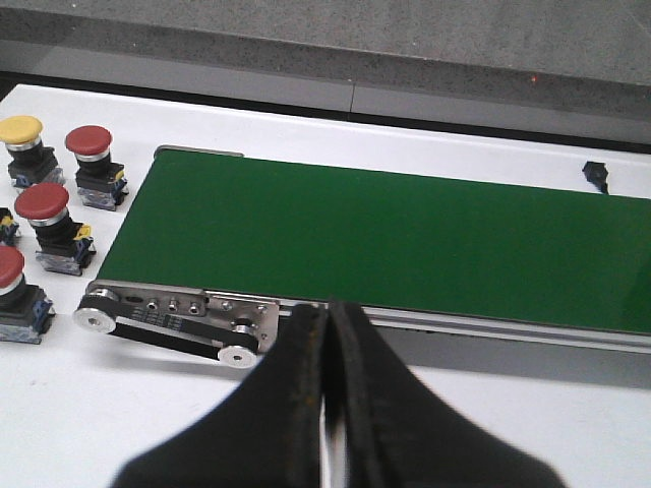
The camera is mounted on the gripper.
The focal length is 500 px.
Relative to the camera, the point at <541, 271> sits at a depth of 380 mm.
The distance from the camera to the point at <13, 212> is 465 mm.
The point at <414, 202> and the point at <414, 168> sit about 153 mm from each other.
